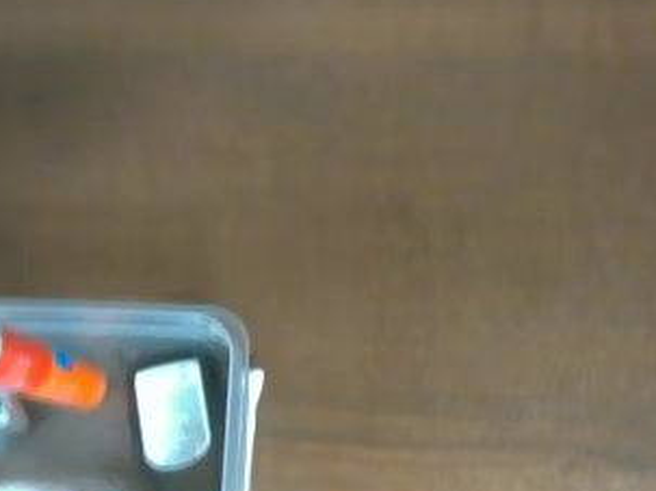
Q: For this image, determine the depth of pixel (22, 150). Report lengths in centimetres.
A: It's 47.2 cm away.
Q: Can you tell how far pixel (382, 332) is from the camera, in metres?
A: That's 0.421 m.
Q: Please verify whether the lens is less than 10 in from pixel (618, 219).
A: Nope.
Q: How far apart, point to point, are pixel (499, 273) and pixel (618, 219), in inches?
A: approx 3.3 in
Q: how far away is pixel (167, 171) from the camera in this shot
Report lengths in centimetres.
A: Looks like 46.2 cm.
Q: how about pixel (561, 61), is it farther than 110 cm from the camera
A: Nope.
